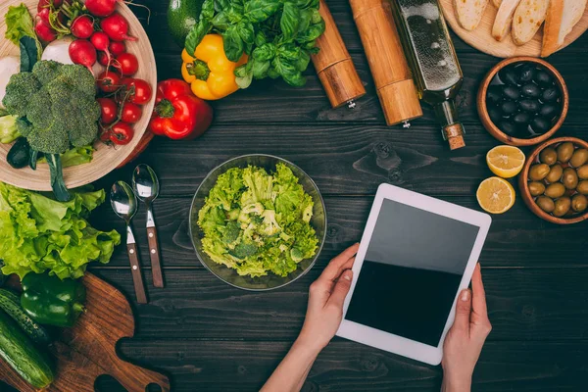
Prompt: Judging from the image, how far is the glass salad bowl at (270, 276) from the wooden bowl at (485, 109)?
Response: 41.6 centimeters

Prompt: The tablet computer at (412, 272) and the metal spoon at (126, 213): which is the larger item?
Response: The tablet computer

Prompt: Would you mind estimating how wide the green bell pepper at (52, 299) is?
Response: 9.8 centimeters

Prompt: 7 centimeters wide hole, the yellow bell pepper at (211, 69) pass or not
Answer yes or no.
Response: No

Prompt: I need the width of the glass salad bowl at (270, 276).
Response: 21.2 centimeters

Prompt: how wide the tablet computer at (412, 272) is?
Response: 17.2 centimeters

